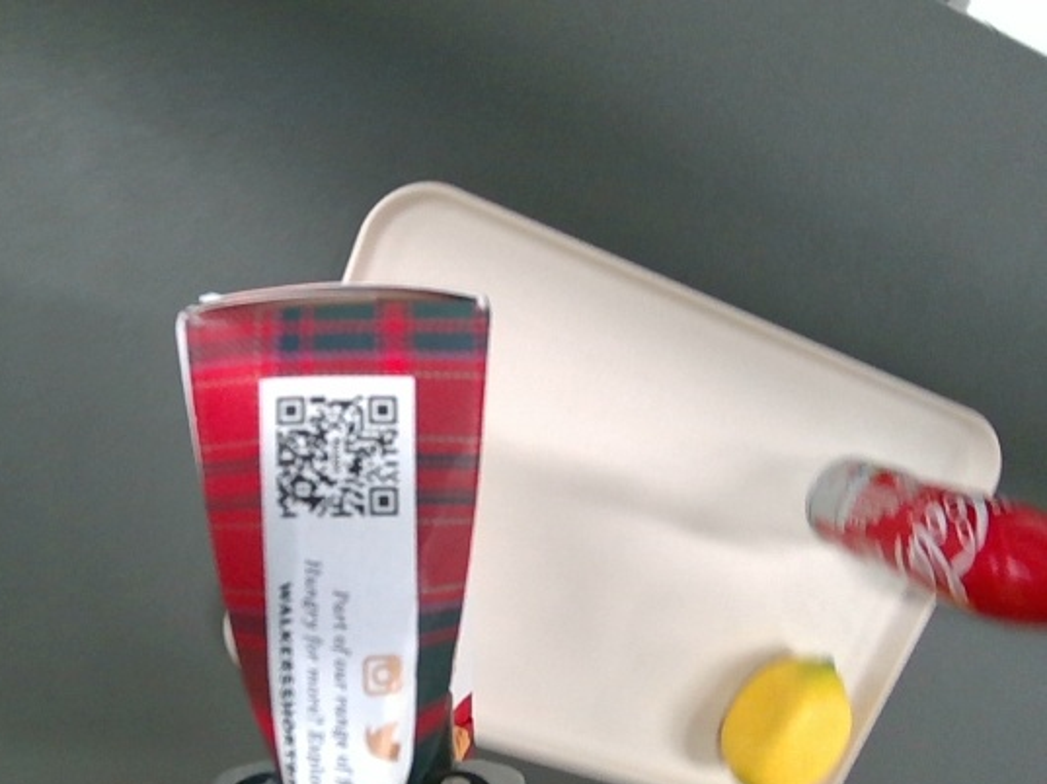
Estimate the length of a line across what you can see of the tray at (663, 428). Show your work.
Actual size: about 27.4 cm
Opposite edges: (507, 751), (704, 296)
Size in pixels = sqrt((704 - 507)^2 + (751 - 296)^2) = 496 px
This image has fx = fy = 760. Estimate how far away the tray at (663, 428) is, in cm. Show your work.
Distance = focal length * actual size / size in pixels = 760 * 27.4 / 496 = 42.0 cm
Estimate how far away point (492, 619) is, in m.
0.417
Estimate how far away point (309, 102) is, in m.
0.351
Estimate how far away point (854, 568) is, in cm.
44.0
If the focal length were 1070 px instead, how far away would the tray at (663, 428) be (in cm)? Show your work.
Distance = focal length * actual size / size in pixels = 1070 * 27.4 / 496 = 59.1 cm
